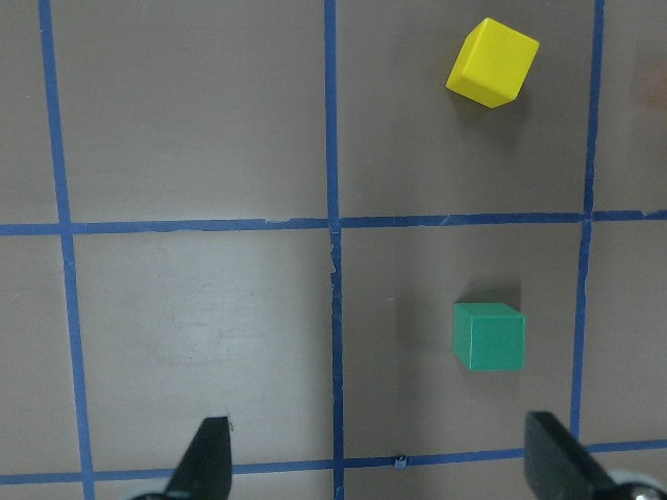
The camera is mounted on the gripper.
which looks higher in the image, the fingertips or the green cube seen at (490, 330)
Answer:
In the image, the green cube seen at (490, 330) appears higher than the fingertips.
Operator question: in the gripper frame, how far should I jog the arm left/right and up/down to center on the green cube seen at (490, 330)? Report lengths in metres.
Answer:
To line the gripper up with the green cube seen at (490, 330) in its own frame, it should move 0.119 metres to the right and 0.040 metres down.
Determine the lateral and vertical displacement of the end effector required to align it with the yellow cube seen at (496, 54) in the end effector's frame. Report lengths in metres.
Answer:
Go 0.114 metres to the right and 0.188 metres up.
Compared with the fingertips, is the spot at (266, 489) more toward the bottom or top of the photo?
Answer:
The spot at (266, 489) is closer to the bottom edge than the fingertips.
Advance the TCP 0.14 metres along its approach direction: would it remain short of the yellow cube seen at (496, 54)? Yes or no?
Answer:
yes
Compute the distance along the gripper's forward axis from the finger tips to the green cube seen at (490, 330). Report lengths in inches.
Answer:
Close to 10.1 inches.
